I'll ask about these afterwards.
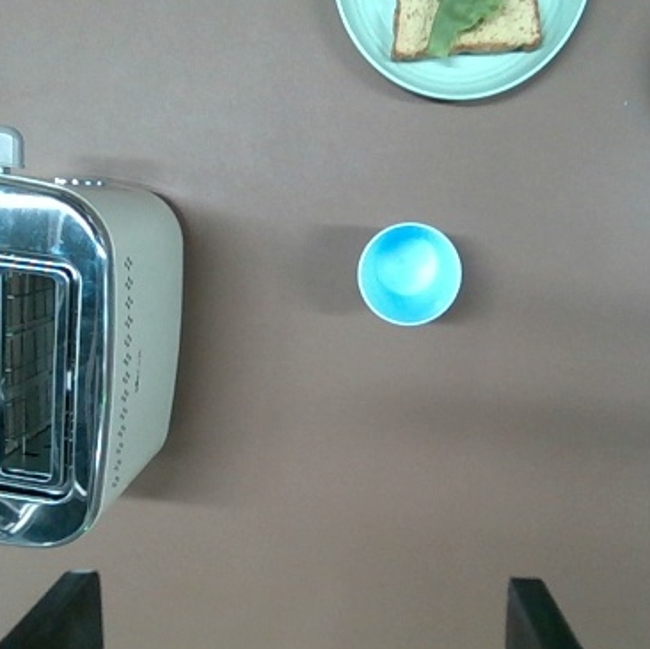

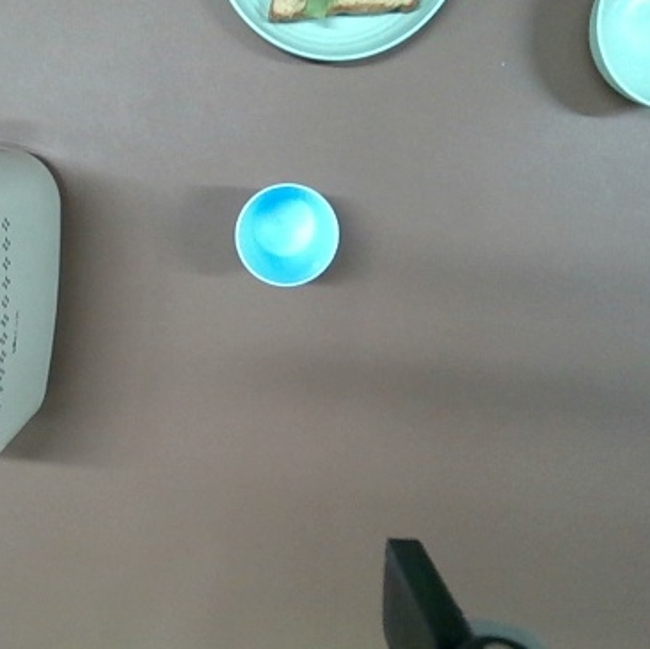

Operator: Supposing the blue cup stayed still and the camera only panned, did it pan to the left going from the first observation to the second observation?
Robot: no
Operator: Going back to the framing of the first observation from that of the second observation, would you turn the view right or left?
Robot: left
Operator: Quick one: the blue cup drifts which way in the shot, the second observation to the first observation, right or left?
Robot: right
